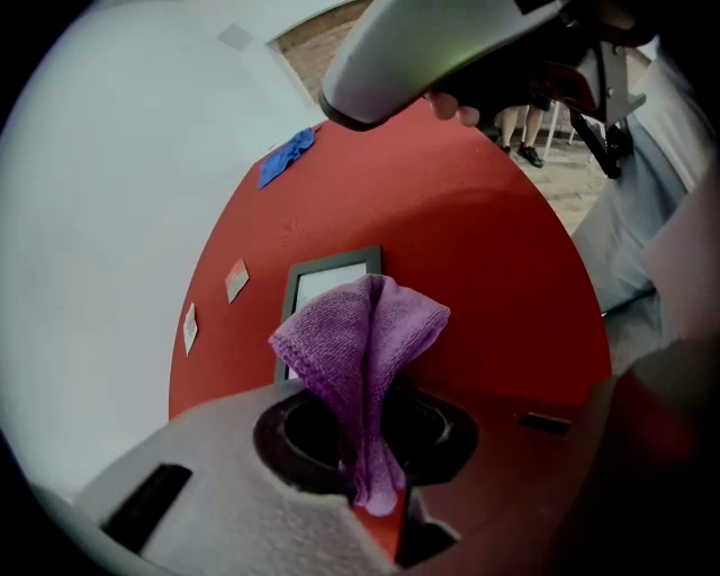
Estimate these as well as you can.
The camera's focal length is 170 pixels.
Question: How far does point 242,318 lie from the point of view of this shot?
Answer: 22.5 centimetres

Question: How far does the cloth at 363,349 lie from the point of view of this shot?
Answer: 9.2 centimetres

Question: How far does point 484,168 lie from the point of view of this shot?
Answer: 16.1 centimetres

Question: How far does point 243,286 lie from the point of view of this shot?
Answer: 25.3 centimetres

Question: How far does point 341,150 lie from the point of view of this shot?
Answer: 31.8 centimetres

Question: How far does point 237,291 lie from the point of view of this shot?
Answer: 25.5 centimetres

